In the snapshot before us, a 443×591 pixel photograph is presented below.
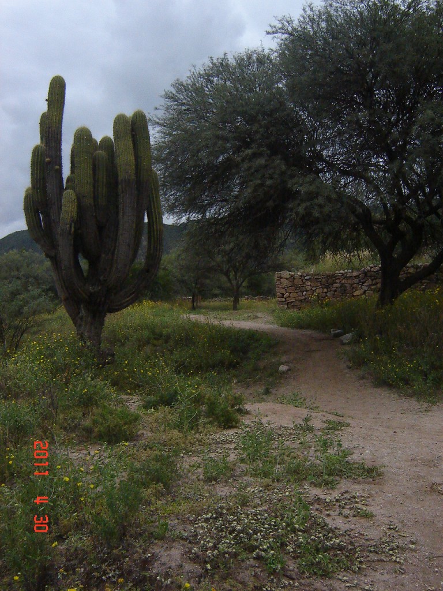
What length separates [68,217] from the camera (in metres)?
8.84

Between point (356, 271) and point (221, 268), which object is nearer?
point (356, 271)

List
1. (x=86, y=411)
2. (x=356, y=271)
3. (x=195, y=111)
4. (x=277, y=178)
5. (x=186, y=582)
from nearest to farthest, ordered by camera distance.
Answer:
(x=186, y=582), (x=86, y=411), (x=277, y=178), (x=195, y=111), (x=356, y=271)

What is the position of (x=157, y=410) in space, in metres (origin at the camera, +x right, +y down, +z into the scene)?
(-0.79, 1.40, 6.12)

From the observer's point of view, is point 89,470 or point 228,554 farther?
point 89,470

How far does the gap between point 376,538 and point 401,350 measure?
20.9ft

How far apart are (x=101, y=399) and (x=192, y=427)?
126cm

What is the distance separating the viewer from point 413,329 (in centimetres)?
927

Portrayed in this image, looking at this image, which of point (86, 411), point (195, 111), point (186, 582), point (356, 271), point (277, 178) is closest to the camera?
point (186, 582)

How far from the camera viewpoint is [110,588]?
287 centimetres

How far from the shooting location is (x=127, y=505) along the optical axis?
325cm

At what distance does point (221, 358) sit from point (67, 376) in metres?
3.83

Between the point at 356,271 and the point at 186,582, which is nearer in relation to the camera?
the point at 186,582

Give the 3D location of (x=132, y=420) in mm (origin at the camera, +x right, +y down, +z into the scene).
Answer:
(-903, 1274, 5113)

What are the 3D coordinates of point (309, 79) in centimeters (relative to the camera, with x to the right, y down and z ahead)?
(185, -453, 1053)

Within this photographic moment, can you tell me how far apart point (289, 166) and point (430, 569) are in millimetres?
9135

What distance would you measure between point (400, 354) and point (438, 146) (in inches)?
156

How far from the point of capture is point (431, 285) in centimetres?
1706

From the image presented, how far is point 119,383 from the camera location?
320 inches

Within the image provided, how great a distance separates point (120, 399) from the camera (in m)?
6.15

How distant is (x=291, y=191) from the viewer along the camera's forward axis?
11.0 metres

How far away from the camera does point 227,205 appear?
12195 mm

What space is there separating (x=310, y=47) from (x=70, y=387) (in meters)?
8.85
